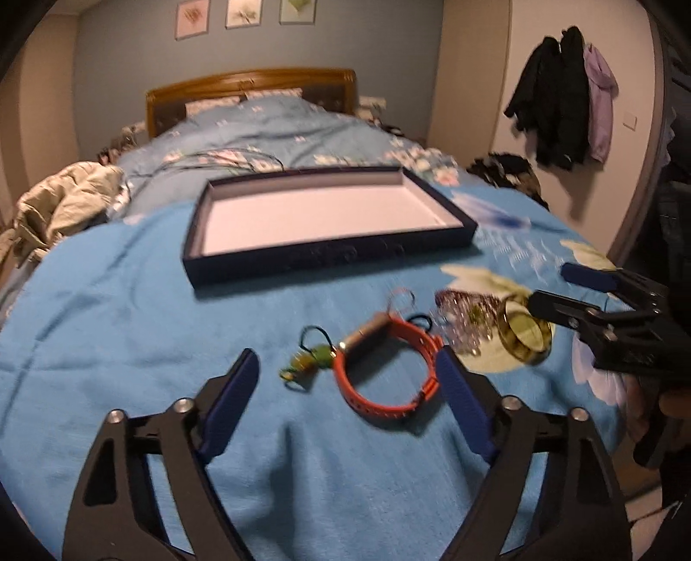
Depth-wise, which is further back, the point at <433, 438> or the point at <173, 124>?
The point at <173, 124>.
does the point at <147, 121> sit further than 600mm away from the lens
Yes.
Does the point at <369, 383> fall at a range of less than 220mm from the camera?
Yes.
